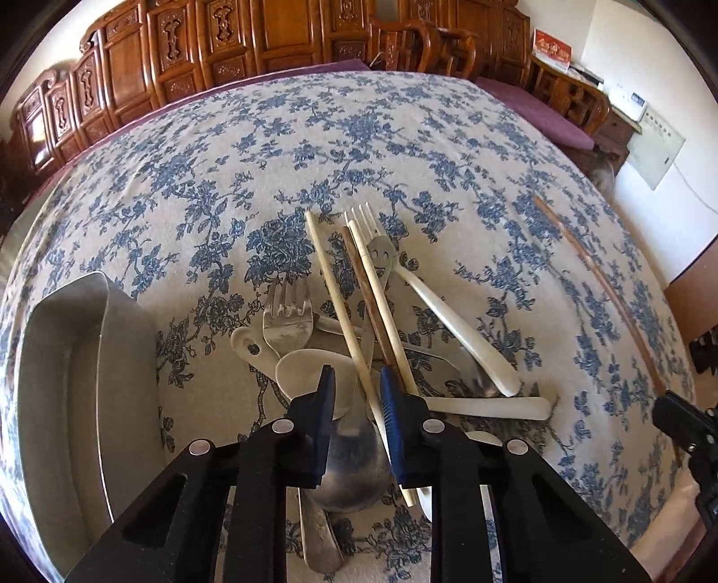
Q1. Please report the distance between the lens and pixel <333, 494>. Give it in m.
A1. 0.105

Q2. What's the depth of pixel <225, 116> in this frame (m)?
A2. 0.303

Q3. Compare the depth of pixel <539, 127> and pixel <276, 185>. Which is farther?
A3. pixel <539, 127>

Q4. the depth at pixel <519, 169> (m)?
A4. 0.252

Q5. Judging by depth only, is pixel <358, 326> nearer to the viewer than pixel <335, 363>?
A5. no

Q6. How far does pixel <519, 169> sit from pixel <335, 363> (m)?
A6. 0.296

